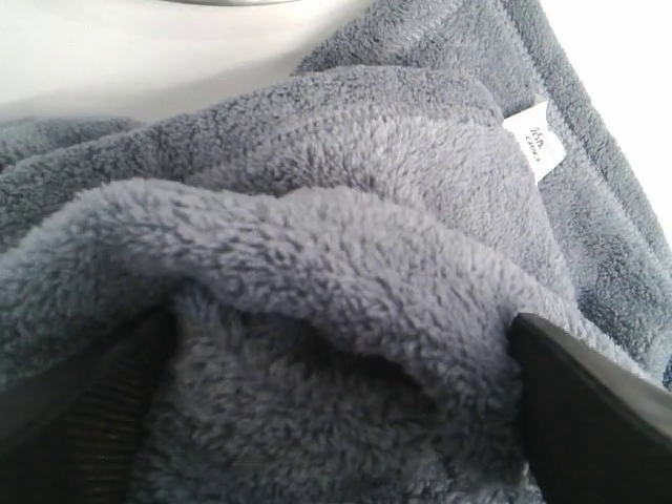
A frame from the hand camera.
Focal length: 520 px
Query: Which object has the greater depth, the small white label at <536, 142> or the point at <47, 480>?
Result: the small white label at <536, 142>
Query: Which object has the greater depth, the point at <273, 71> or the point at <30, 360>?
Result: the point at <273, 71>
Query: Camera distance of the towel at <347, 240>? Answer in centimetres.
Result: 9.6 cm
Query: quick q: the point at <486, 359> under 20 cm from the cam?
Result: yes
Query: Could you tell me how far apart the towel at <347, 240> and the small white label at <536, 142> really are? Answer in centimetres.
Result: 14.5 cm
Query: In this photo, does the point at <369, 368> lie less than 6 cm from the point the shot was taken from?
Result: no
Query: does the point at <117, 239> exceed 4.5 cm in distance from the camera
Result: yes
